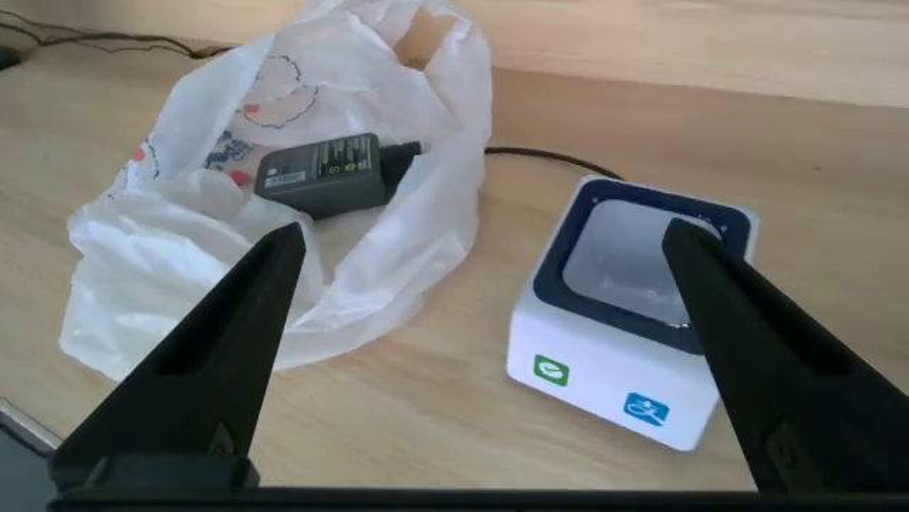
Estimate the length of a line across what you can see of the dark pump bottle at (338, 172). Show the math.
True span ≈ 6.2 cm
Edge pixels: (332, 139), (346, 210)
Span in the image = √((346 − 332)² + (210 − 139)²) = 72 px
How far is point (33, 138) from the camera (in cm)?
56.1
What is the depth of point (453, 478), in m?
0.239
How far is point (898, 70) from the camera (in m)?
0.359
